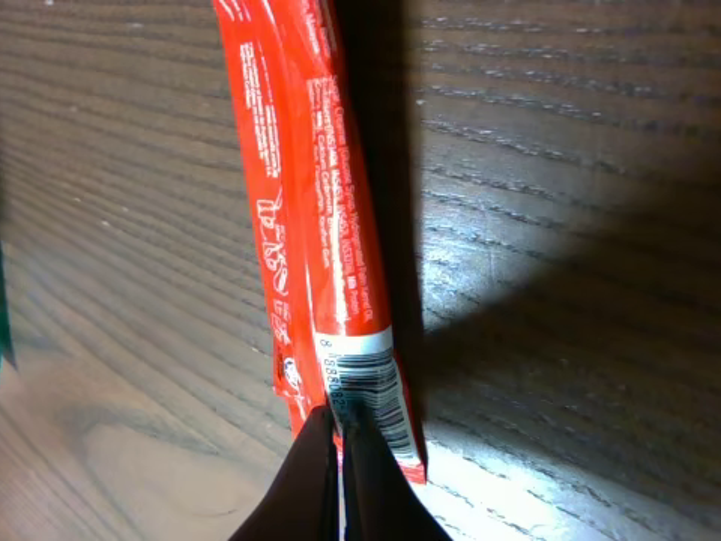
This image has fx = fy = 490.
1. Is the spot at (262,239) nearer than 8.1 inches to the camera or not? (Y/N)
Y
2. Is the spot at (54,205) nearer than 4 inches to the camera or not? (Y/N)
N
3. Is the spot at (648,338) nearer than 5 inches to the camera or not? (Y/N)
Y
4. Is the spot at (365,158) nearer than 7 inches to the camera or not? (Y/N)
Y
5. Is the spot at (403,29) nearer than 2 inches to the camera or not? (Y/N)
N
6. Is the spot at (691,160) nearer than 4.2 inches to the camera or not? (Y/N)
Y
